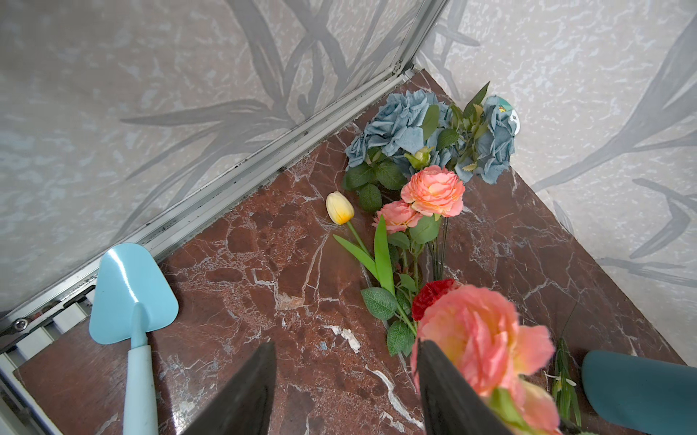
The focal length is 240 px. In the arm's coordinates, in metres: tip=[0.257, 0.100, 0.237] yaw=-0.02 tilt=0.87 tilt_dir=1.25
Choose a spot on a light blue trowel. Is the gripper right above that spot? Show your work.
Light blue trowel: pixel (131, 290)
Spot straight below the gripper: (285, 326)
Offset right in the image ≈ -0.158 m
Offset up in the image ≈ 0.035 m
Image right, in the arm's axes = (cos(yaw), sin(yaw)) = (cos(-0.02), sin(-0.02)) = (1.000, -0.020)
Image up, in the arm's axes = (-sin(yaw), cos(yaw)) = (0.020, 1.000)
Move = offset right × image right + offset up × image up = -0.158 × (1.000, -0.020) + 0.035 × (0.020, 1.000) = (-0.157, 0.038) m
Target = tip + move = (0.257, 0.100) + (-0.157, 0.038) = (0.100, 0.138) m
Length of the move = √((-0.157)² + 0.038²) = 0.162 m
Lined up (within 0.02 m)? 0.162 ≥ 0.02, so no
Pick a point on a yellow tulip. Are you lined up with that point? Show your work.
Yellow tulip: pixel (339, 207)
Spot straight below the gripper: (285, 326)
Offset right in the image ≈ 0.058 m
Offset up in the image ≈ 0.141 m
Image right, in the arm's axes = (cos(yaw), sin(yaw)) = (cos(-0.02), sin(-0.02)) = (1.000, -0.020)
Image up, in the arm's axes = (-sin(yaw), cos(yaw)) = (0.020, 1.000)
Move = offset right × image right + offset up × image up = 0.058 × (1.000, -0.020) + 0.141 × (0.020, 1.000) = (0.061, 0.140) m
Target = tip + move = (0.257, 0.100) + (0.061, 0.140) = (0.318, 0.240) m
Length of the move = √(0.061² + 0.140²) = 0.153 m
Lined up (within 0.02 m)? 0.153 ≥ 0.02, so no
